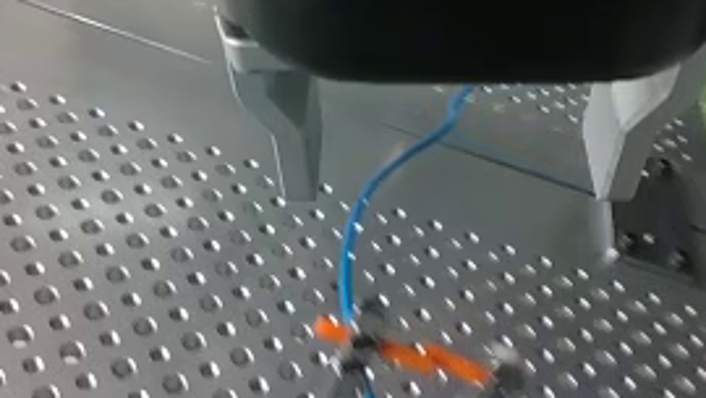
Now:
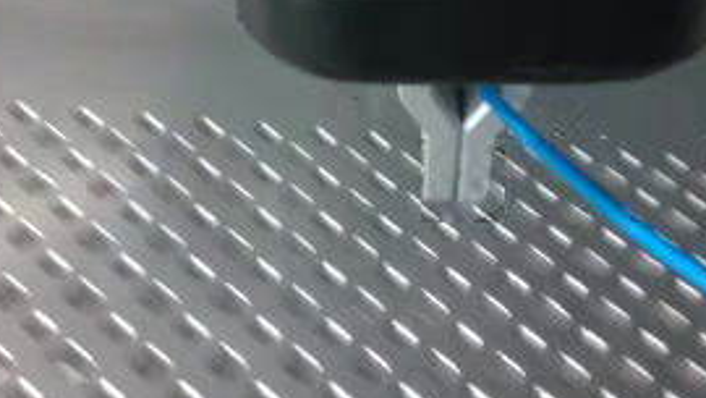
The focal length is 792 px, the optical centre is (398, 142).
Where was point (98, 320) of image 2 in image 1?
[5, 215]
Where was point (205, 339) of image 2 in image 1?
[67, 245]
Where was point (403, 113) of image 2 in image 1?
[281, 152]
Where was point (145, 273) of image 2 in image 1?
[48, 198]
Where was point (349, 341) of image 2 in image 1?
[160, 274]
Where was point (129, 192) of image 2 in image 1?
[63, 149]
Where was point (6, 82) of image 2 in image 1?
[17, 65]
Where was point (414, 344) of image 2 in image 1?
[203, 289]
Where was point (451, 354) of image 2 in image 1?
[225, 302]
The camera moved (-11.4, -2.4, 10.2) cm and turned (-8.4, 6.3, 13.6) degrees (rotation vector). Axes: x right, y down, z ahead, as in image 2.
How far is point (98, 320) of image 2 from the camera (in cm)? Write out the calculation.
Match in image 1: (5, 215)
Lens distortion: small
Without the rotation = (5, 215) rotated by (8.4, -6.3, -13.6) degrees = (-88, 206)
Parallax in x = -88 - 98 = -186 px
Pixels from centre = -88 - 398 = -486 px
Depth = (focal length × move right - pixels from centre × move ahead) / parallax = (792 × (-11.4) - (-486) × 10.2) / (-186) = (-9028.8 - (-4957.2)) / (-186) = -4071.6 / (-186) = 21.9 cm
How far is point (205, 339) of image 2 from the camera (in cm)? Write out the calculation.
Match in image 1: (67, 245)
Lens distortion: small
Without the rotation = (67, 245) rotated by (8.4, -6.3, -13.6) degrees = (-12, 220)
Parallax in x = -12 - 205 = -217 px
Pixels from centre = -12 - 398 = -410 px
Depth = (focal length × move right - pixels from centre × move ahead) / parallax = (792 × (-11.4) - (-410) × 10.2) / (-217) = (-9028.8 - (-4182)) / (-217) = -4846.8 / (-217) = 22.3 cm
